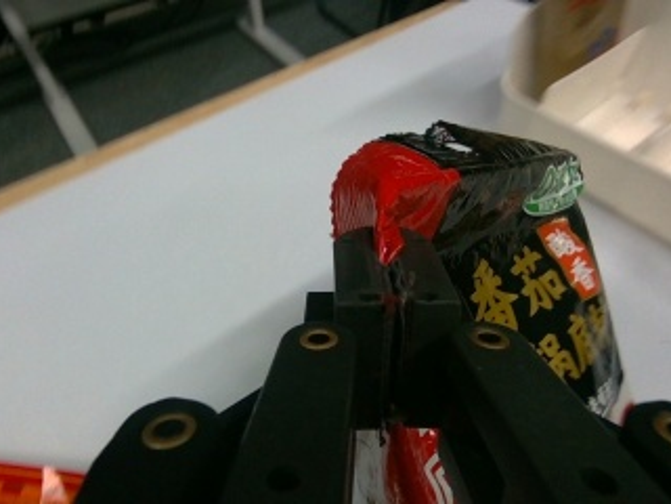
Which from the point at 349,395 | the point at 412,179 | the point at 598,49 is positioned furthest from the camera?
the point at 598,49

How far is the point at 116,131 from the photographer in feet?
4.676

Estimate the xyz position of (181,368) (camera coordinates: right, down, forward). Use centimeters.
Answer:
(-8.5, 6.5, 25.2)

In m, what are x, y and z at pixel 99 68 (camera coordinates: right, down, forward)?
(-0.863, -0.672, 1.658)

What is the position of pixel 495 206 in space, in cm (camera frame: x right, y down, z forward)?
(5.0, -1.4, 14.2)

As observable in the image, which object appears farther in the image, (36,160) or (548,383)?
(36,160)

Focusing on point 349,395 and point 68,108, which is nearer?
point 349,395

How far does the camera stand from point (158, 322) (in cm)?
27.0

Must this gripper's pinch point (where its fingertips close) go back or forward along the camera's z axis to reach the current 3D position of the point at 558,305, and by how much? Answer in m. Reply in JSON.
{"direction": "forward", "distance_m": 0.040}

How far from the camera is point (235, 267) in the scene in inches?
11.56

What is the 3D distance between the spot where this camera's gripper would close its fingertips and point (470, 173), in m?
0.042

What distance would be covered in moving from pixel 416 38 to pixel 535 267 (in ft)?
1.264

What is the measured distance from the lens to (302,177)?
345 mm

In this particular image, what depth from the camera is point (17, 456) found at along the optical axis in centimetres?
22.4

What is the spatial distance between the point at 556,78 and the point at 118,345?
34.3 centimetres

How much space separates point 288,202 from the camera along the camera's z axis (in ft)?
1.078

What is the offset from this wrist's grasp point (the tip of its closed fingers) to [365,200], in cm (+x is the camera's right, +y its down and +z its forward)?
(-0.2, -2.1, 0.6)

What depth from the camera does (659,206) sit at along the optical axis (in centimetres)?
27.7

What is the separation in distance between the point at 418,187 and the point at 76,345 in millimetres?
237

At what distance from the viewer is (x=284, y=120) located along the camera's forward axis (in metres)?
0.388

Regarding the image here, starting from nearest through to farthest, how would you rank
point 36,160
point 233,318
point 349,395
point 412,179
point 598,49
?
point 349,395, point 412,179, point 233,318, point 598,49, point 36,160

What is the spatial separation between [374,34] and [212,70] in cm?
130.7

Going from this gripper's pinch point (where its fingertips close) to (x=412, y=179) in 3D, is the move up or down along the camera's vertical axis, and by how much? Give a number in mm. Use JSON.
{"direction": "up", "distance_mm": 26}

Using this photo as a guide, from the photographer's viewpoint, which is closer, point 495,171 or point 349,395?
point 349,395

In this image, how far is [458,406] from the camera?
2.87 inches

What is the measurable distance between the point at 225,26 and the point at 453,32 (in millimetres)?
1633

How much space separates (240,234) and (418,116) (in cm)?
18.6
